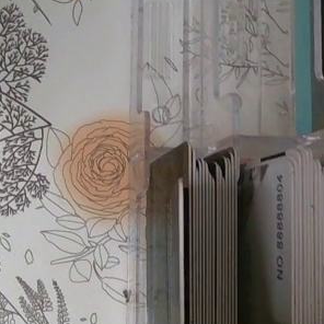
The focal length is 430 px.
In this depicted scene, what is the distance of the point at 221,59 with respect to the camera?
7.09 inches

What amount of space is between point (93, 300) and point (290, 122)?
0.354 feet

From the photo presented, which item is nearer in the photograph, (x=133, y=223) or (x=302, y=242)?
(x=302, y=242)

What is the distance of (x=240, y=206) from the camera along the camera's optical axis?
0.118 meters

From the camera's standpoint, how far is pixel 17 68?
174 mm

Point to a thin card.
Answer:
(180,266)

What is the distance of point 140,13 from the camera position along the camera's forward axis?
18.1 cm

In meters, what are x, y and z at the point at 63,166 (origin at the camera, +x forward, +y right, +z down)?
(0.170, -0.039, 0.002)

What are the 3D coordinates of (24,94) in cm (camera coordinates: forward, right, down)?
(17.3, -5.4, -2.6)

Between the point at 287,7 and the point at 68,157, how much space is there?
4.38 inches

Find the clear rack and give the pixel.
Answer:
(184, 58)

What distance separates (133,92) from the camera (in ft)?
0.578

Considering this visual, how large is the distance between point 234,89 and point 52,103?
74mm

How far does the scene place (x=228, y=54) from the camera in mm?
181

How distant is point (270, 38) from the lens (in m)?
0.183

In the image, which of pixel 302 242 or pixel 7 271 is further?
pixel 7 271

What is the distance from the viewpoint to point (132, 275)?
6.53 inches

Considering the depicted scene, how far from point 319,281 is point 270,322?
0.016 m
